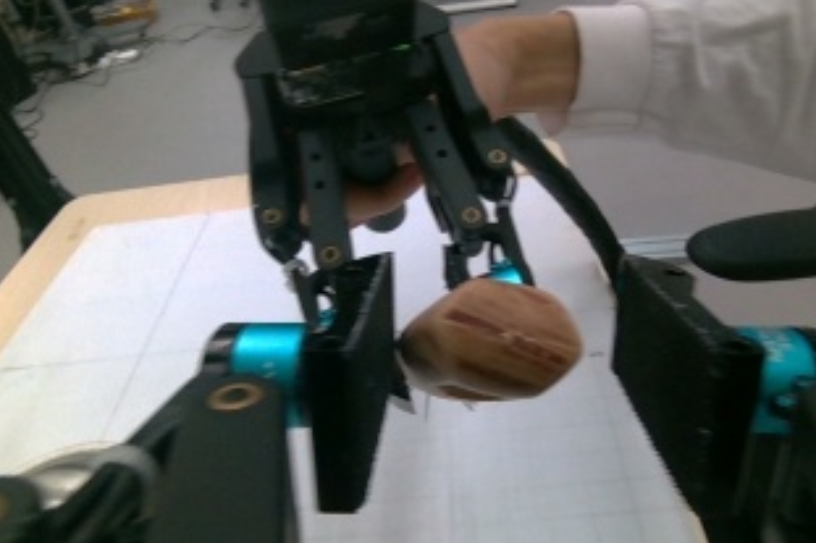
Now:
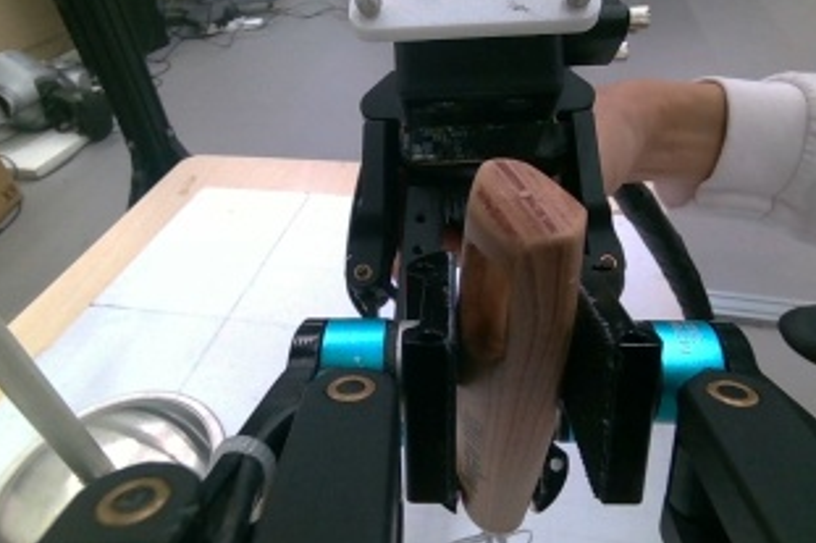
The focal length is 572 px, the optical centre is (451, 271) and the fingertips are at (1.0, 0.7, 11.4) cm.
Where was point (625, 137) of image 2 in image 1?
[492, 69]
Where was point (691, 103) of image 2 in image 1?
[544, 32]
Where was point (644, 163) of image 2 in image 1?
[515, 94]
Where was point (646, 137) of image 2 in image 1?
[511, 68]
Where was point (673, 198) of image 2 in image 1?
[550, 125]
